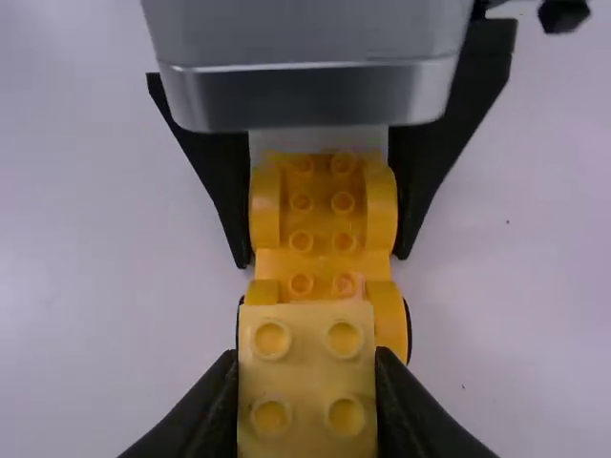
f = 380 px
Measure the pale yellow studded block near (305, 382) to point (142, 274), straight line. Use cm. 10.4 cm.
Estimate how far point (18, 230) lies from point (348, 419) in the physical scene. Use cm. 16.9 cm.
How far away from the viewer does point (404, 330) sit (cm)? 12.4 cm.
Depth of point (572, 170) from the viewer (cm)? 17.8 cm.
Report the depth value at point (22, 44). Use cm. 20.5 cm.
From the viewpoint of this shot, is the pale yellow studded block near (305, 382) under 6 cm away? Nope.
